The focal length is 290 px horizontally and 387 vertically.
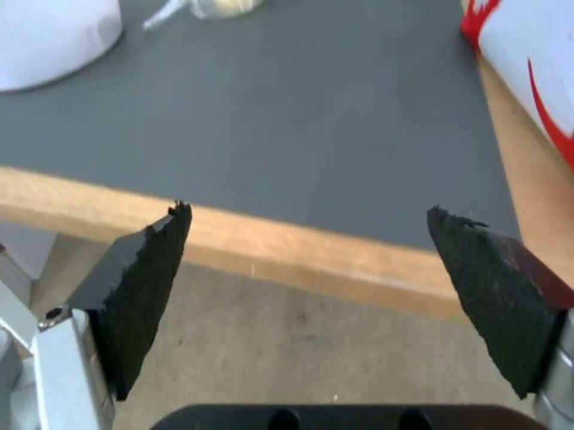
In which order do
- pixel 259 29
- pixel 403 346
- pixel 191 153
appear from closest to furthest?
pixel 191 153 < pixel 259 29 < pixel 403 346

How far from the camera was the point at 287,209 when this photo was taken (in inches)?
10.05

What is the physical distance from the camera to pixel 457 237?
10.6 cm

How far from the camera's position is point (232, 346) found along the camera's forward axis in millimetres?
991

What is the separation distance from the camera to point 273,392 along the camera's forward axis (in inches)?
35.87

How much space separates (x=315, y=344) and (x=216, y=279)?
420mm

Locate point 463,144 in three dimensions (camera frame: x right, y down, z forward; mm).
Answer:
(170, -52, 278)

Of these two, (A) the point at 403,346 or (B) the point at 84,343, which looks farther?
(A) the point at 403,346

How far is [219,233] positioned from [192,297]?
920 mm

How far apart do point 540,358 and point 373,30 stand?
40.8 cm

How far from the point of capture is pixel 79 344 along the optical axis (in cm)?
6.6

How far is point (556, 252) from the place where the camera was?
0.211 m

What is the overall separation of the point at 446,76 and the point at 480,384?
0.833 metres

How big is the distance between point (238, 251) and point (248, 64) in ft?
0.745

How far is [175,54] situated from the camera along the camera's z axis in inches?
16.45

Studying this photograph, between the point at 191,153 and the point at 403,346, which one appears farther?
the point at 403,346

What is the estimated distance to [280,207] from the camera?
10.13 inches

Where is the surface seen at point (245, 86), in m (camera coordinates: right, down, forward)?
(-0.051, -0.121, 0.361)

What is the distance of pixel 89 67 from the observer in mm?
417

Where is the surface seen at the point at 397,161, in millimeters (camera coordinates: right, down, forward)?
(105, -39, 274)

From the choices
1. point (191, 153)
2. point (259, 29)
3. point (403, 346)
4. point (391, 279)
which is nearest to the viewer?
point (391, 279)

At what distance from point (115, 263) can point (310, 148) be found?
229 millimetres

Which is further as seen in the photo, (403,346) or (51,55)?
(403,346)
